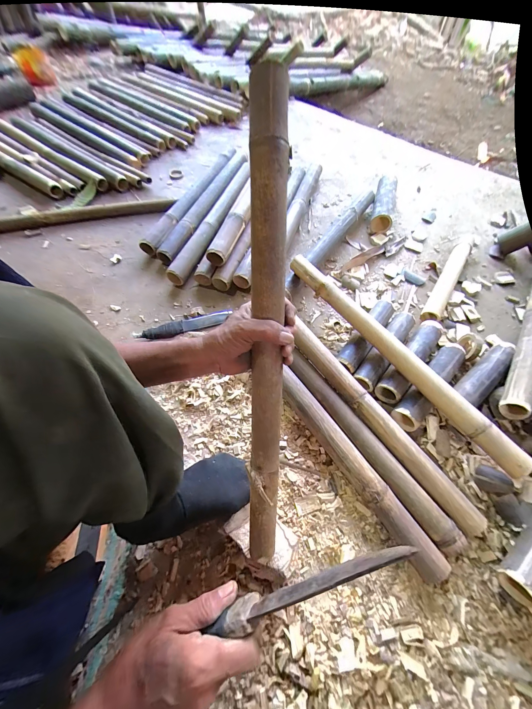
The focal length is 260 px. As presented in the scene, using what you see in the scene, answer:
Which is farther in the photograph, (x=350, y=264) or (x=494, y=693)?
(x=350, y=264)

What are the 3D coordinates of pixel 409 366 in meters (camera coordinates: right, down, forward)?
(0.308, 0.026, 0.556)

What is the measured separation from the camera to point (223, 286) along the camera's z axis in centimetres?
75.2

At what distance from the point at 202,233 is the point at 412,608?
3.252 feet

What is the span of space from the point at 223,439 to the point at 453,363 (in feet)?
1.84

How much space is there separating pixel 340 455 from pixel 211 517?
0.27 metres

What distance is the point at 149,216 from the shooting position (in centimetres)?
89.8

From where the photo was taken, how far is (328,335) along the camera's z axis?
717 millimetres

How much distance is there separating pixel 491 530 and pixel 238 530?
1.595ft

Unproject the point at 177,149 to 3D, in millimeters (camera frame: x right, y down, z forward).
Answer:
(-368, -855, 1078)

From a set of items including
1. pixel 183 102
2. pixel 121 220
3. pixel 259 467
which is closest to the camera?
pixel 259 467

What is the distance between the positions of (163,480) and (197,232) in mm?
737

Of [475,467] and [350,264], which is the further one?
[350,264]

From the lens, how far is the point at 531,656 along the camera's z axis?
1.388ft

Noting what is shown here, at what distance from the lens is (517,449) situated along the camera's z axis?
0.46m

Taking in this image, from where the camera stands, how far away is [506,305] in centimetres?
78.4

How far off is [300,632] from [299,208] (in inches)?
42.44

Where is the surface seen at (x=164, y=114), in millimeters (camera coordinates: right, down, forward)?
(-463, -1090, 1176)

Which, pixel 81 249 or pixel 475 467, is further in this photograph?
pixel 81 249

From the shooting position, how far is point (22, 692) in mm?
261

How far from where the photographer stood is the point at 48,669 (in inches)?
11.13

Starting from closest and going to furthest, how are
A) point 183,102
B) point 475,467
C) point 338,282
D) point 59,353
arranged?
point 59,353 → point 475,467 → point 338,282 → point 183,102

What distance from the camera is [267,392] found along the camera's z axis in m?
0.35
